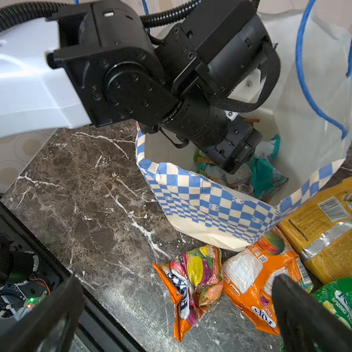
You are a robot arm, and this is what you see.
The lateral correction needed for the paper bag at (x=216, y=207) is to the right.
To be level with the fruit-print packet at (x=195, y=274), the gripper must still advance 169 mm.
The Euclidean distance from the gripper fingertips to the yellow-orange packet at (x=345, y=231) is 384 mm.
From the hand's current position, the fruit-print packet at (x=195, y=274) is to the right.
